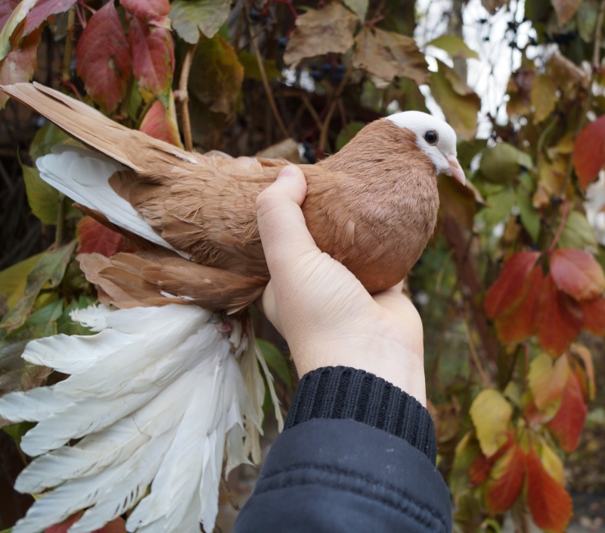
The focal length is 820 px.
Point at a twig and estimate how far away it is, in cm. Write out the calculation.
Position in the image: (265, 78)
Endpoints: (245, 7), (284, 137)
Size in the image = sqrt((284 - 245)^2 + (137 - 7)^2) = 136 px
Physical size ≈ 9.5 cm
Depth = focal length * physical size / size in the image = 820 * 9.5 / 136 = 57.3 cm
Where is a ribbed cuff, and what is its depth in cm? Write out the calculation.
Position in the image: (362, 404)
Endpoints: (299, 386), (433, 427)
Size in the image = sqrt((433 - 299)^2 + (427 - 386)^2) = 140 px
Physical size ≈ 6.6 cm
Depth = focal length * physical size / size in the image = 820 * 6.6 / 140 = 38.7 cm
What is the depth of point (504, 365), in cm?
66.6
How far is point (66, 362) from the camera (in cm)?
41.7
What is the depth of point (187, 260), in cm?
45.4
